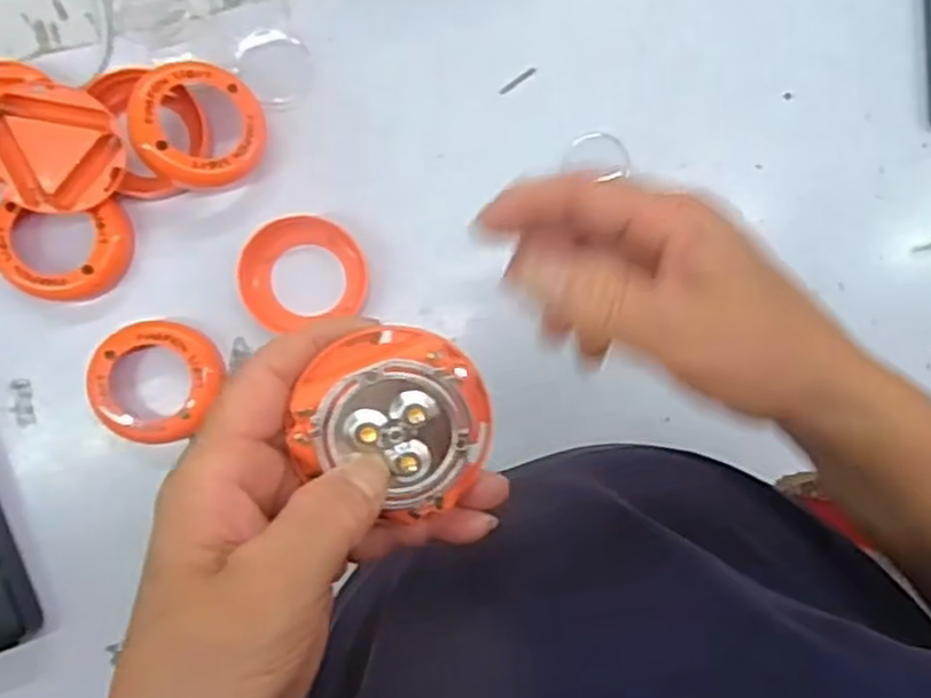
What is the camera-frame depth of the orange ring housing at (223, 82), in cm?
43.3
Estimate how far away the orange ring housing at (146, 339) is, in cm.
44.3
